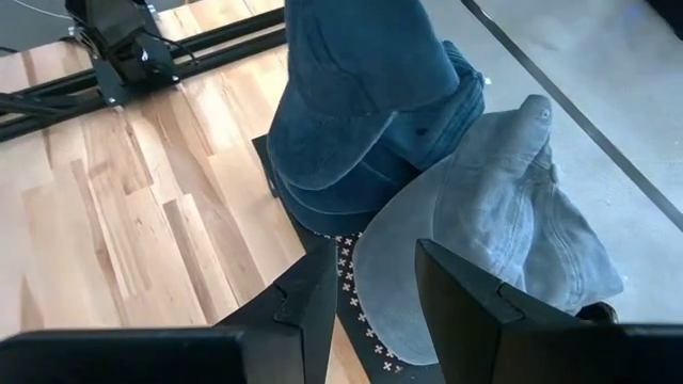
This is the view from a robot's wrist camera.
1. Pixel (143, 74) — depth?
0.585 m
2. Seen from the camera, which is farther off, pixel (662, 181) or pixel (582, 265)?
pixel (662, 181)
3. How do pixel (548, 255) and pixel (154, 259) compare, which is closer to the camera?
pixel (548, 255)
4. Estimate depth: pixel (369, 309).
0.284 m
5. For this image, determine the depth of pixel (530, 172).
0.265 m
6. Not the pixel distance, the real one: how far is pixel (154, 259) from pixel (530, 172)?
0.492 m
